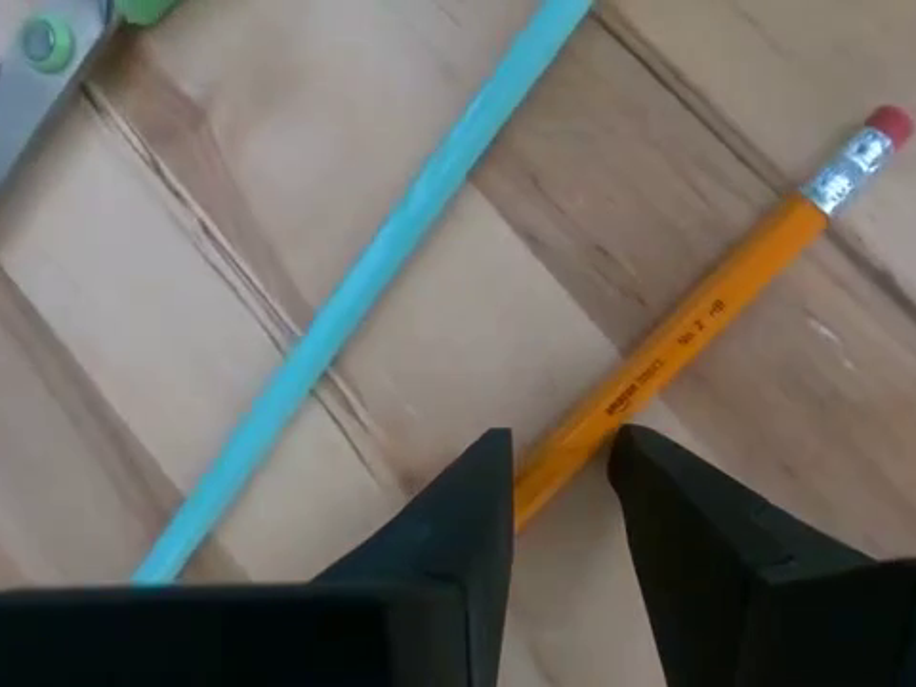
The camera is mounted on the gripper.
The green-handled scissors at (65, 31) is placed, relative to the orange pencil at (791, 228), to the left in this shot.
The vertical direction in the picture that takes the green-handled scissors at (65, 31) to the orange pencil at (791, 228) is down.
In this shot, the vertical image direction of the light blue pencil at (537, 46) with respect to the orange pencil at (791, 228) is up.
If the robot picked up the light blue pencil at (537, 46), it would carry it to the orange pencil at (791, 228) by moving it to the right in the frame.
